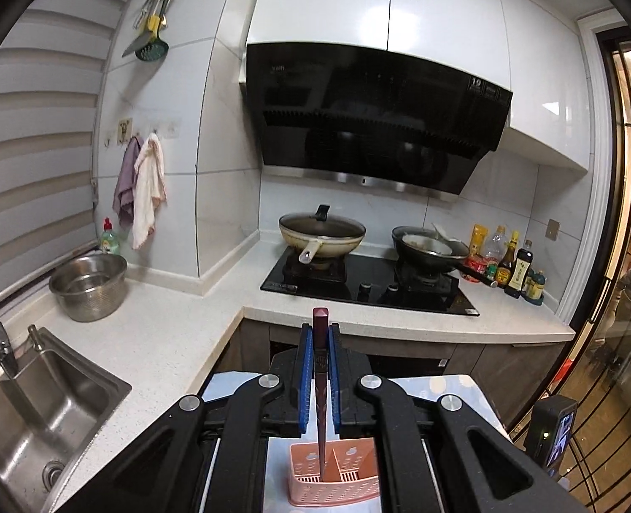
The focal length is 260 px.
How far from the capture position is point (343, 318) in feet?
2.300

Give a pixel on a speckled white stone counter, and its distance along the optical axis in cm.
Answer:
(159,338), 51.2 cm

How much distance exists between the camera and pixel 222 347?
572 millimetres

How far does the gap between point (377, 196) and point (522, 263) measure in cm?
74.1

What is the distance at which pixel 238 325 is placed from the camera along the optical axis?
0.674 metres

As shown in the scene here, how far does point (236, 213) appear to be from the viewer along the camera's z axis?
0.935 meters

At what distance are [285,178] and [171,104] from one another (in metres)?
0.664

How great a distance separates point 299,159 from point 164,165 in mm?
570

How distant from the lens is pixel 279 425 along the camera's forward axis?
6.3 cm

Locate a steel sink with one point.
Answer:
[45,423]

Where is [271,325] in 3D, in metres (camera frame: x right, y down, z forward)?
(-0.128, 0.199, 0.729)

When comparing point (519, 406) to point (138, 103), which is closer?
point (138, 103)

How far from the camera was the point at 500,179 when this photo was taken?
102.7 centimetres

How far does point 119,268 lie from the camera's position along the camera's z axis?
610mm

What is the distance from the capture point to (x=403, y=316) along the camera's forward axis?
739mm

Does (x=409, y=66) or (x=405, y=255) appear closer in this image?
(x=409, y=66)

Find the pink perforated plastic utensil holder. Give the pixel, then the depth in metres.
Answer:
(335,474), 0.270 metres

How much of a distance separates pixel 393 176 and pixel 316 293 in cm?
59.4

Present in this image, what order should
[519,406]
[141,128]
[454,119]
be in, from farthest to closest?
[519,406] > [454,119] > [141,128]

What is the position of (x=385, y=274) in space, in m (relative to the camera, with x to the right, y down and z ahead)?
(0.281, 0.071, 1.015)
